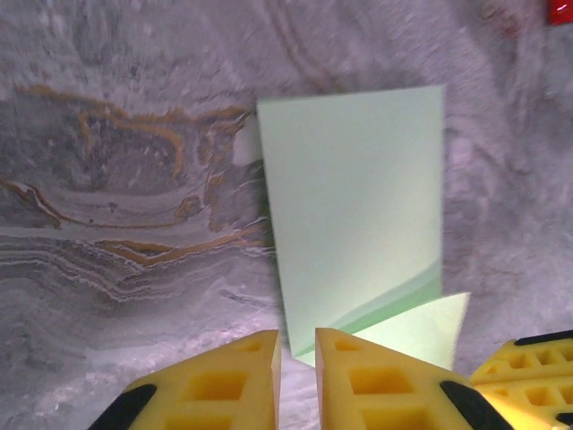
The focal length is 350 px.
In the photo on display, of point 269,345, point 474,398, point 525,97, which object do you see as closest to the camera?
point 474,398

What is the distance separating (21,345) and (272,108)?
104mm

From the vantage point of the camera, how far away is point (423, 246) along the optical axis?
190 mm

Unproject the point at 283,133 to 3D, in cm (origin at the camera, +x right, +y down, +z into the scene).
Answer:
(-0.3, -3.1, 13.1)

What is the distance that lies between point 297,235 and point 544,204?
9.64 inches

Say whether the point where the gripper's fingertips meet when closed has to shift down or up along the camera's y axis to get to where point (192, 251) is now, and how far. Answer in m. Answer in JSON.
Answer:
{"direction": "up", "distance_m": 0.023}

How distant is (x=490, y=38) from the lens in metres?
0.21

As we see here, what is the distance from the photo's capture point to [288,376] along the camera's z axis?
0.14 meters

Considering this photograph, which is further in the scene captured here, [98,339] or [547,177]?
[547,177]

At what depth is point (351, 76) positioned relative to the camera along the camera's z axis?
0.15m

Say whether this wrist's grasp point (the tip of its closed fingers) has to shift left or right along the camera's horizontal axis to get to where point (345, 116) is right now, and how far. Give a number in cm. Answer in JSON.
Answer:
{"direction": "right", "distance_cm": 2.2}

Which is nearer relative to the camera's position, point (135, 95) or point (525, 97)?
point (135, 95)

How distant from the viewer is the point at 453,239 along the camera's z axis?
0.21 meters

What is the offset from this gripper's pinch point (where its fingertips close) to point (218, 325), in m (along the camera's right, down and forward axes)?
(-0.027, 0.004, 0.031)

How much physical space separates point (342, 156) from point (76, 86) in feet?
0.32

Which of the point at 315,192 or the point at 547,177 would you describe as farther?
the point at 547,177

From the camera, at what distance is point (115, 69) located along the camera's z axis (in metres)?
0.10

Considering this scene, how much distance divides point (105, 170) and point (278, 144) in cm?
5.9

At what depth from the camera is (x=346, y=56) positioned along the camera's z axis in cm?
14.5

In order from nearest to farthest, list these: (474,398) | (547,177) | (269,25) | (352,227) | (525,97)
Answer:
1. (474,398)
2. (269,25)
3. (352,227)
4. (525,97)
5. (547,177)

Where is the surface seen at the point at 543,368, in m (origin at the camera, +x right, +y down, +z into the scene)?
(0.119, 0.072, 0.164)

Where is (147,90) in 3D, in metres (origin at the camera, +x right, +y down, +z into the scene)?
(-0.042, -0.037, 0.103)

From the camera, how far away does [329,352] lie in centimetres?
7.5

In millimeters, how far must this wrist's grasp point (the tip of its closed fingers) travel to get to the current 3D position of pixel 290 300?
49

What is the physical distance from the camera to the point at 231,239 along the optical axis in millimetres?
124

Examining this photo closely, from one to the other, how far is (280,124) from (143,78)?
49mm
